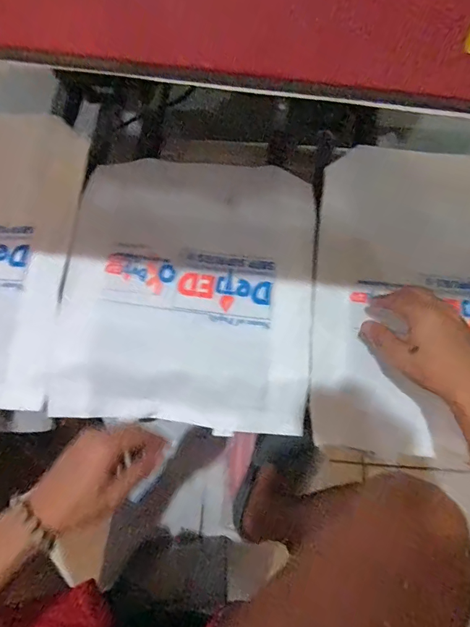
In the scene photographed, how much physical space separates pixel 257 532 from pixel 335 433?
346mm

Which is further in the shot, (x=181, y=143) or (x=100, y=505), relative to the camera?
(x=181, y=143)

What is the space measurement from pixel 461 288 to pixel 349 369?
0.20 meters

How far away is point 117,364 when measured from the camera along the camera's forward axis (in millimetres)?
492

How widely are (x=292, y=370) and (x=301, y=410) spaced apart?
52mm

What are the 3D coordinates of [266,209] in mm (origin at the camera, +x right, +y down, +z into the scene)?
(47, -154, 567)

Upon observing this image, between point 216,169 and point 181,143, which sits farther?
point 181,143

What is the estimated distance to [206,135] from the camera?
743 millimetres

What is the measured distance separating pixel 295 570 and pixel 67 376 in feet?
1.11

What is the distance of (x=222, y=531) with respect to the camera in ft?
3.00

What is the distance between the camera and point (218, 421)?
489 mm

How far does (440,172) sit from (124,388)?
0.55 m

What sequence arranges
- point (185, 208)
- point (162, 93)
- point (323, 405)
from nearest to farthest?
point (323, 405)
point (185, 208)
point (162, 93)

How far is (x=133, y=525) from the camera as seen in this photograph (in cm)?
90.3

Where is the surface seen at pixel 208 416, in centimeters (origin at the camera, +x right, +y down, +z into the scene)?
(-3.4, 13.2, 49.2)

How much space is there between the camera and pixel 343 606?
0.35 m

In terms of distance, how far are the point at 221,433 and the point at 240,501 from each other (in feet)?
1.04

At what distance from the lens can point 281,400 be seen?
48.3 centimetres

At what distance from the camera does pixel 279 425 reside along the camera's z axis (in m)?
0.48

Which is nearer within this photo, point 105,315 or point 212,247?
point 105,315

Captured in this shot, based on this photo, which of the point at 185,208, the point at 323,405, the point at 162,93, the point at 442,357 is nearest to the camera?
the point at 442,357

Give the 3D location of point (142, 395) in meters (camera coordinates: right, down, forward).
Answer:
(-0.120, 0.106, 0.496)

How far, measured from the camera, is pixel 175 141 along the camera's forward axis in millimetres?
749
